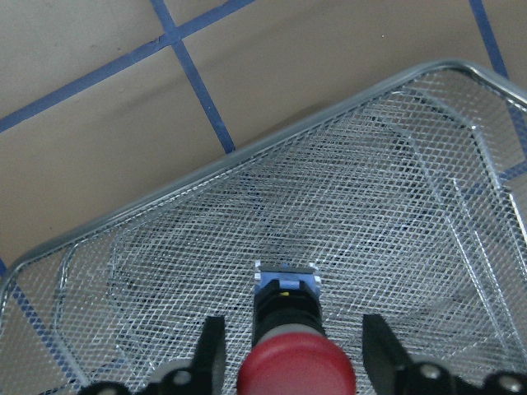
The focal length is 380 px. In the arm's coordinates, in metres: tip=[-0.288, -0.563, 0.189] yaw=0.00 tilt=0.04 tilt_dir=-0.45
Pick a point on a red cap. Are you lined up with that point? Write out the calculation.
Red cap: at (293, 364)
Spot straight below the gripper: (293, 335)
Offset right in the image ≈ -0.004 m
Offset up in the image ≈ 0.007 m, after correcting for the viewing angle (in raw pixels, the point is below the landing spot)
Image right, in the arm's axes = (cos(yaw), sin(yaw)) = (cos(0.00), sin(0.00)) = (1.000, 0.000)
Image up, in the arm's axes = (-sin(yaw), cos(yaw)) = (0.000, 1.000)
Move = offset right · image right + offset up · image up = -0.004 · (1.000, 0.000) + 0.007 · (0.000, 1.000) = (-0.004, 0.007) m
Target = tip + move = (-0.288, -0.563) + (-0.004, 0.007) = (-0.292, -0.556) m
Distance to move = √((-0.004)² + 0.007²) = 0.008 m
Lined up (within 0.02 m)? 0.008 < 0.02, so yes
